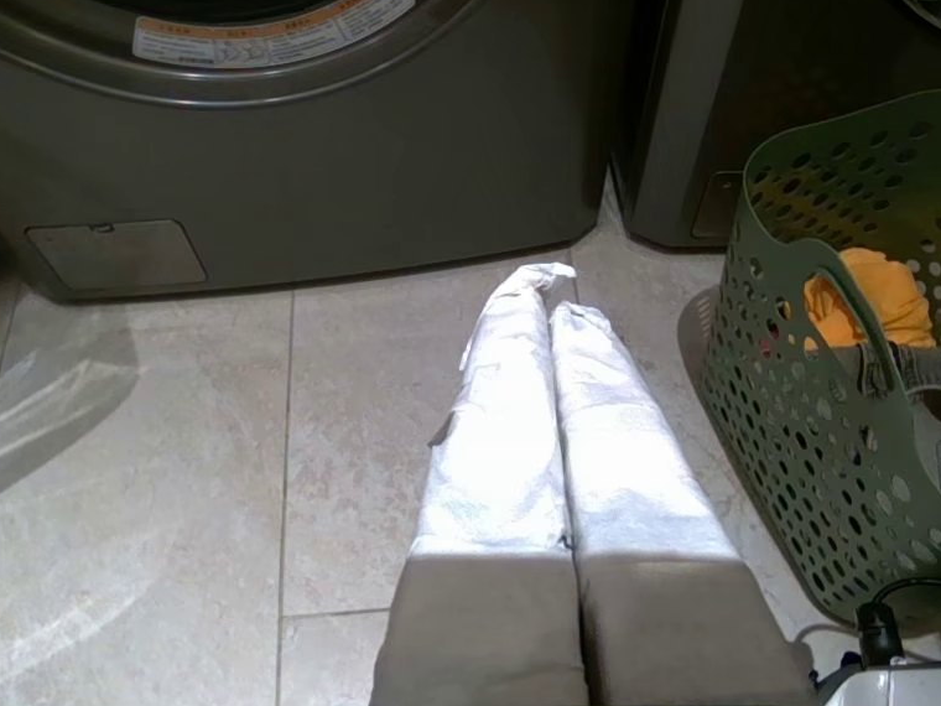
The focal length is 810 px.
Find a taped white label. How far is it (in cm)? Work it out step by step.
Pixel: (281, 42)
Edges: (134, 55), (414, 2)
Size in pixels = √((414 − 134)² + (55 − 2)²) = 285 px
Physical size ≈ 24.3 cm
Distance = focal length × physical size / size in pixels = 810 × 24.3 / 285 = 69.1 cm
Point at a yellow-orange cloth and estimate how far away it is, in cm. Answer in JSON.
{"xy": [909, 323], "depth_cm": 79.3}
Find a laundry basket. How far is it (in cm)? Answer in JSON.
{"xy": [931, 178], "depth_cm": 74.7}
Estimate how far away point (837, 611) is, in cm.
72.5
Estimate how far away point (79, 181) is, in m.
0.772
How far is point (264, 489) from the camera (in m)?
0.838
